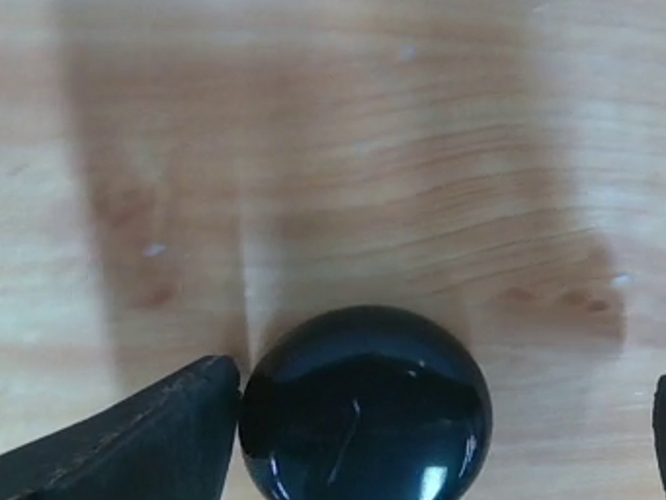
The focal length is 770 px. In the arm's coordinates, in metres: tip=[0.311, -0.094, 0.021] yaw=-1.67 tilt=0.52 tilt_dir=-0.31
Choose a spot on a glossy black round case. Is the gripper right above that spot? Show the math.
Glossy black round case: pixel (368, 422)
Where the gripper would land: (439, 381)
Offset right in the picture ≈ -0.015 m
Offset up in the picture ≈ -0.005 m
Picture right, in the arm's axes = (cos(yaw), sin(yaw)) = (cos(-1.67), sin(-1.67)) = (-0.099, -0.995)
Picture up, in the arm's axes = (-sin(yaw), cos(yaw)) = (0.995, -0.099)
Move = offset right * picture right + offset up * picture up = -0.015 * (-0.099, -0.995) + (-0.005) * (0.995, -0.099) = (-0.003, 0.015) m
New position = tip + move = (0.311, -0.094) + (-0.003, 0.015) = (0.308, -0.079) m
Distance to move = sqrt((-0.003)^2 + 0.015^2) = 0.015 m
Lined up (within 0.02 m)? 0.015 < 0.02, so yes
